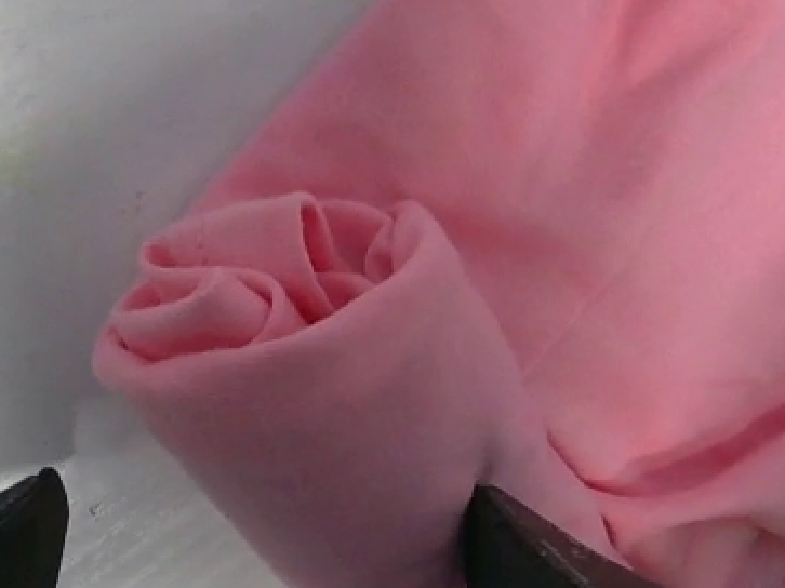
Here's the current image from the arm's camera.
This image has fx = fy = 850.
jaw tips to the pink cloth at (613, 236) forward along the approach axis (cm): 5.0
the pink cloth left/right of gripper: right
